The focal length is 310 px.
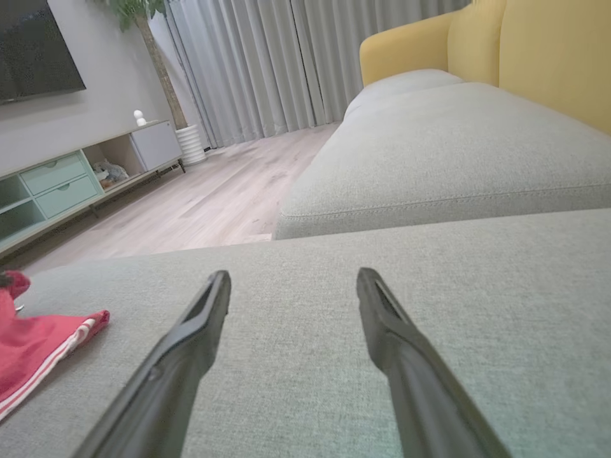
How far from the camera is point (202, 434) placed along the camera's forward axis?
0.143 m

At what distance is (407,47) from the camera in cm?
231.7

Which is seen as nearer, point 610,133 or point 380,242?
point 380,242

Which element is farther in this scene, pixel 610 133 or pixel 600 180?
pixel 610 133

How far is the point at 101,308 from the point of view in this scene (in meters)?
0.285

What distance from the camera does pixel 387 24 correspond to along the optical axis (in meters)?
3.012

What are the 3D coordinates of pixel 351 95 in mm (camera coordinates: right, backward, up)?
(466, -3334, 1354)

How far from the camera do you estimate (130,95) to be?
9.334 feet

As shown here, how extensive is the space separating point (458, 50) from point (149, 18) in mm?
2680

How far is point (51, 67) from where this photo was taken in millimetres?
2115

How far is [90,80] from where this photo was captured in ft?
8.133

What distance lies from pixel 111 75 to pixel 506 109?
3065 mm

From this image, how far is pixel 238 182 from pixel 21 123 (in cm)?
146.9

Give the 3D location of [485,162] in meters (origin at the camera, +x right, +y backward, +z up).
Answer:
(0.256, -0.464, 0.094)

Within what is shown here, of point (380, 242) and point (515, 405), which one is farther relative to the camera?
point (380, 242)

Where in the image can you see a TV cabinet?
[35,190]

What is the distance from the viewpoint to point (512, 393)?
0.132 m

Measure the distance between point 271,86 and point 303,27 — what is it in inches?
24.60
